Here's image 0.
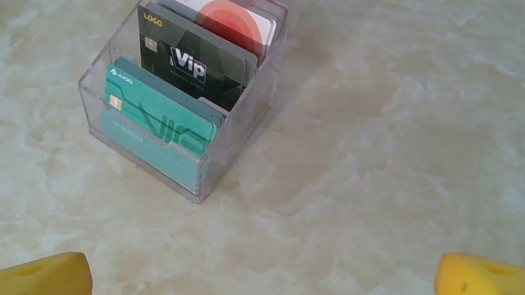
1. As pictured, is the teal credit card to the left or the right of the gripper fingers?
Left
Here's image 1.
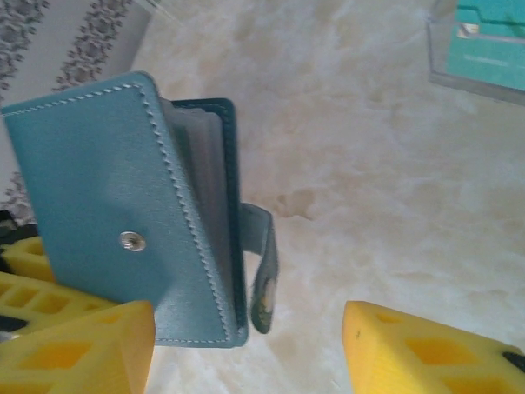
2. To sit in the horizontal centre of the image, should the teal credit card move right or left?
Left
